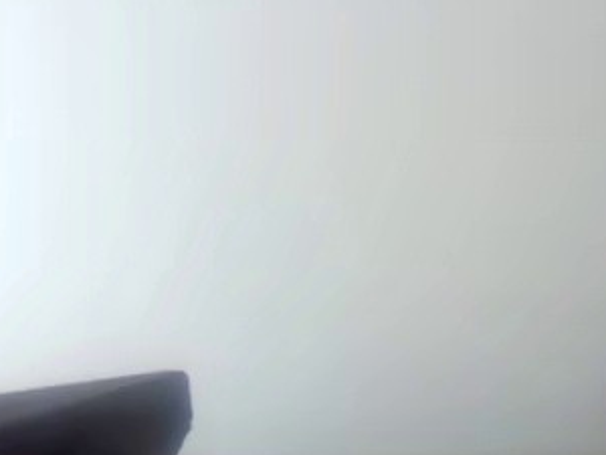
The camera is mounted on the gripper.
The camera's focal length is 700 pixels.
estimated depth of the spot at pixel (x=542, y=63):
23.2 in
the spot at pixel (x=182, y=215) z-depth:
30.9 in
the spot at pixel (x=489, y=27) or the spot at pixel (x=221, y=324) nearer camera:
The spot at pixel (x=489, y=27)
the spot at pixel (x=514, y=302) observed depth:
25.3 in
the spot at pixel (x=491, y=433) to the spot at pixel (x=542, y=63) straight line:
14.8 in
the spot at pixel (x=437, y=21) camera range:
24.5 in
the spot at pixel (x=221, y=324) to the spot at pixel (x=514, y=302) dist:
13.1 in
